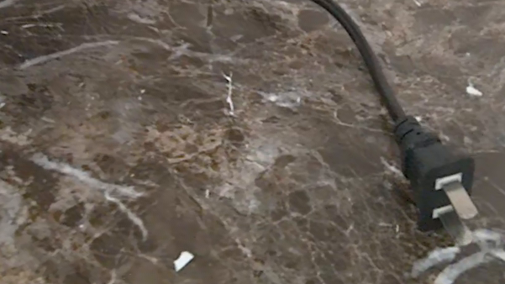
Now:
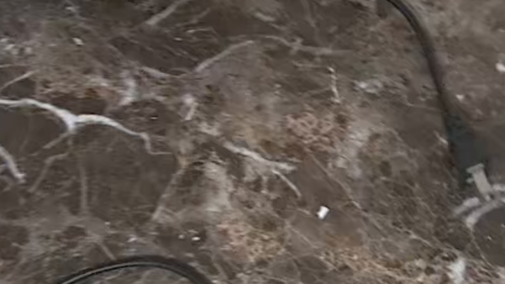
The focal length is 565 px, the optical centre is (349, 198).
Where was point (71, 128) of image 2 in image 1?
out of view
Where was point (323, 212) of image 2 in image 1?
[184, 260]
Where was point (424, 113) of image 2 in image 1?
[364, 134]
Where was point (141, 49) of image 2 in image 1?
out of view
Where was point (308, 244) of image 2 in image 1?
out of view
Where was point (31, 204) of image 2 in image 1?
out of view
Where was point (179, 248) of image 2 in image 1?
out of view
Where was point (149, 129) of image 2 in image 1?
out of view
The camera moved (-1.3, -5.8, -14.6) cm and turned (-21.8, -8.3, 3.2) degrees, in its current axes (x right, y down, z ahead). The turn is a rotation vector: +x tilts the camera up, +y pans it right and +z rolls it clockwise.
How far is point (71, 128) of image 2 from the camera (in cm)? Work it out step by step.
Match in image 1: out of view, so can't triangulate
Estimated depth ≈ 37.0 cm
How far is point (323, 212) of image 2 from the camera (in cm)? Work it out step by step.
Match in image 1: (184, 260)
Lens distortion: small
Corrected for the turn = (184, 260) rotated by (21.8, 8.3, -3.2) degrees = (265, 49)
Parallax in y = 49 - 212 = -163 px
Pixels from centre = 49 - 198 = -149 px
Depth = (focal length × move down - pixels from centre × move ahead) / parallax = (565 × (-5.8) - (-149) × (-14.6)) / (-163) = (-3277 - 2175.4) / (-163) = -5452.4 / (-163) = 33.5 cm
